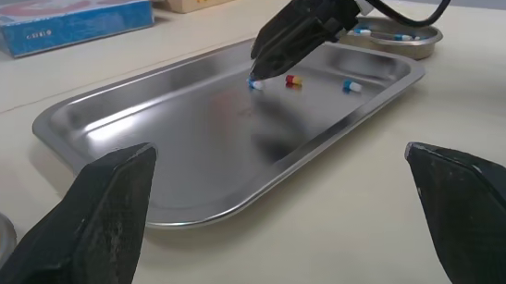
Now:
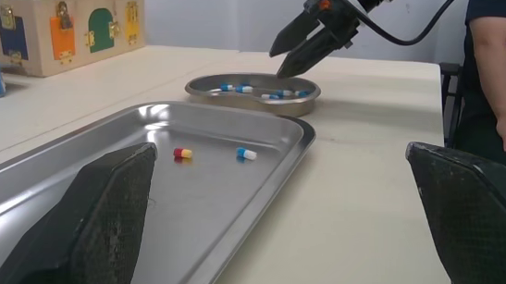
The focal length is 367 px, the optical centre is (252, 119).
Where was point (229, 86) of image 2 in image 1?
hidden
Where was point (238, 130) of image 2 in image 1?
[347, 66]
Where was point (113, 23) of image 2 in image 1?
out of view
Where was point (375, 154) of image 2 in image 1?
[488, 101]
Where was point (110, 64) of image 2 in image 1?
[239, 4]
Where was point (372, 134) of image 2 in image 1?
[491, 83]
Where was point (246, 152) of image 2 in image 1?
[352, 84]
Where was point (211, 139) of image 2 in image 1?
[321, 72]
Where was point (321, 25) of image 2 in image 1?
moved
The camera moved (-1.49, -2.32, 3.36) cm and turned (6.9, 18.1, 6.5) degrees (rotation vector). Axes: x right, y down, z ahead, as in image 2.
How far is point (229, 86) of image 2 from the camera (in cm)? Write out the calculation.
Match in image 1: hidden, so can't triangulate
Estimated depth: about 51.0 cm
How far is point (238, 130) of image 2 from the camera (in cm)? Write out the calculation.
Match in image 1: (347, 66)
Lens distortion: small
With the camera's turn undone = (347, 66) rotated by (-6.9, -18.1, -6.5) degrees = (225, 108)
Shift in y = 108 - 130 = -22 px
Pixels from centre = 108 - 119 = -11 px
Depth = (focal length * move down - pixels from centre * move ahead) / shift = (367 * (-2.32) - (-11) * 3.36) / (-22) = (-851.44 - (-36.96)) / (-22) = -814.48 / (-22) = 37.0 cm
